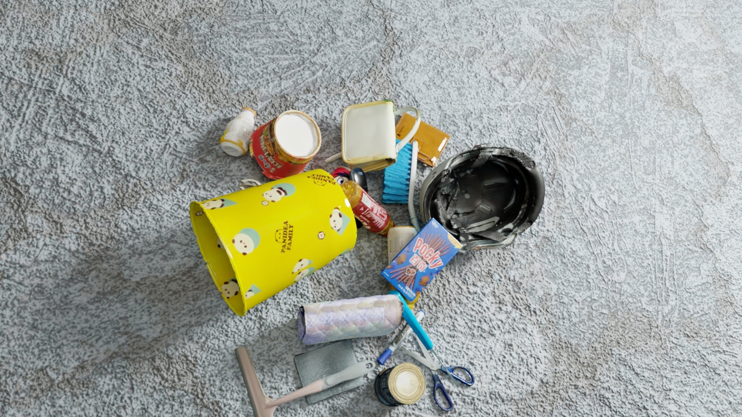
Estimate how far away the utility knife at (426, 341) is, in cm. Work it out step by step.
Edge pixels: (392, 289), (454, 377)
Physical size parallel to the image plane ~ 21.7 cm
Size in the image = sqrt((454 - 392)**2 + (377 - 289)**2) = 108 px
Focal length ~ 530 px
Depth = focal length * physical size / size in the image = 530 * 21.7 / 108 = 106.5 cm
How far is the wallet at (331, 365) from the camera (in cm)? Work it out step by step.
Edge pixels: (299, 379), (357, 360)
Physical size parallel to the image plane ~ 12.0 cm
Size in the image = sqrt((357 - 299)**2 + (379 - 360)**2) = 61 px
Depth = focal length * physical size / size in the image = 530 * 12.0 / 61 = 104.3 cm
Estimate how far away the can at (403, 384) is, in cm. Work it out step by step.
Edge pixels: (374, 384), (425, 384)
Physical size parallel to the image plane ~ 9.9 cm
Size in the image = 425 - 374 = 51 px
Depth = focal length * physical size / size in the image = 530 * 9.9 / 51 = 102.9 cm
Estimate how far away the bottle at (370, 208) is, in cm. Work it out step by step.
Edge pixels: (340, 184), (388, 230)
Physical size parallel to the image plane ~ 14.0 cm
Size in the image = sqrt((388 - 340)**2 + (230 - 184)**2) = 66 px
Depth = focal length * physical size / size in the image = 530 * 14.0 / 66 = 112.4 cm
